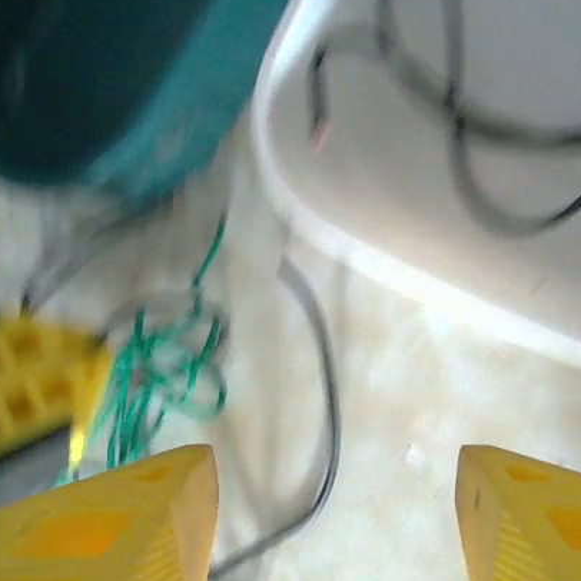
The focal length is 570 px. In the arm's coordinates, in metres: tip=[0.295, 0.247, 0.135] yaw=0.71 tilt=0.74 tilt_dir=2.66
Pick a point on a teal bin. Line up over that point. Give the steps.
Teal bin: at (83, 47)
Going straight down, the gripper lands at: (440, 427)
Gap right in the image ≈ -0.168 m
Gap up in the image ≈ 0.183 m
Image right, in the arm's axes = (cos(yaw), sin(yaw)) = (cos(0.71), sin(0.71)) = (0.758, 0.652)
Image up, in the arm's axes = (-sin(yaw), cos(yaw)) = (-0.652, 0.758)
Move = gap right × image right + gap up × image up = -0.168 × (0.758, 0.652) + 0.183 × (-0.652, 0.758) = (-0.247, 0.029) m
Goal = tip + move = (0.295, 0.247) + (-0.247, 0.029) = (0.048, 0.276) m
Distance to move = √((-0.247)² + 0.029²) = 0.249 m
Lined up before the move (within 0.02 m)? 0.249 ≥ 0.02, so no
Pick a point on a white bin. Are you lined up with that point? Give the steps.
White bin: at (564, 19)
Going straight down, the gripper lands at: (440, 427)
Gap right in the image ≈ 0.055 m
Gap up in the image ≈ 0.149 m
Image right, in the arm's axes = (cos(yaw), sin(yaw)) = (cos(0.71), sin(0.71)) = (0.758, 0.652)
Image up, in the arm's axes = (-sin(yaw), cos(yaw)) = (-0.652, 0.758)
Move = gap right × image right + gap up × image up = 0.055 × (0.758, 0.652) + 0.149 × (-0.652, 0.758) = (-0.055, 0.149) m
Goal = tip + move = (0.295, 0.247) + (-0.055, 0.149) = (0.240, 0.396) m
Distance to move = √((-0.055)² + 0.149²) = 0.159 m
Lined up (within 0.02 m)? 0.159 ≥ 0.02, so no
